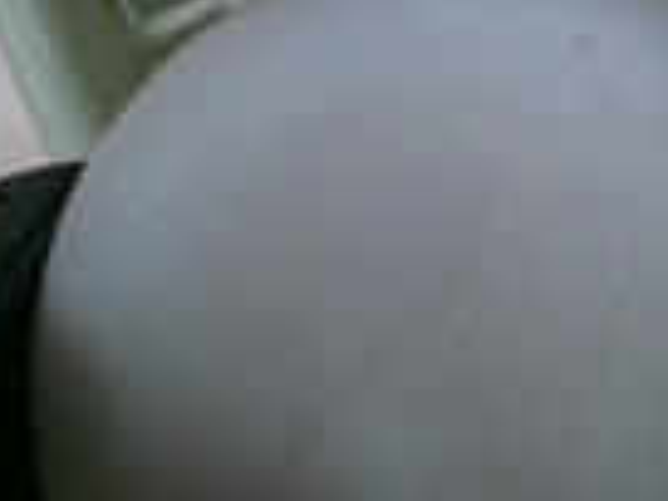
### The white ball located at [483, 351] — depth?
2.7 in

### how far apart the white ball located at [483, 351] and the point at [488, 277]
0.2 in

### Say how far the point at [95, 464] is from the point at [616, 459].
1.4 in

